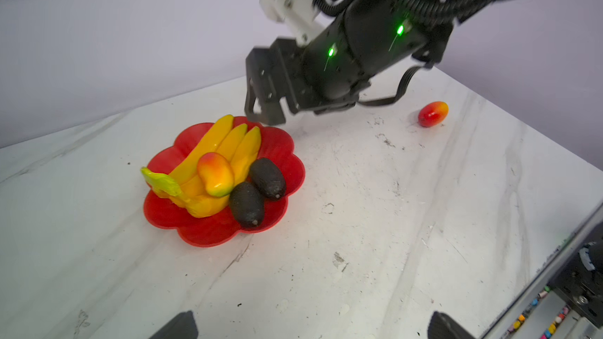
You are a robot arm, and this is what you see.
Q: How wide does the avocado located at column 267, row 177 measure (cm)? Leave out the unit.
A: 4.5
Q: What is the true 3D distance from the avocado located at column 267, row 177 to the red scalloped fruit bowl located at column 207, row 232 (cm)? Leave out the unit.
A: 11.9
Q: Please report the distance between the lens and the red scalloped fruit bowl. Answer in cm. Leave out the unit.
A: 35.5
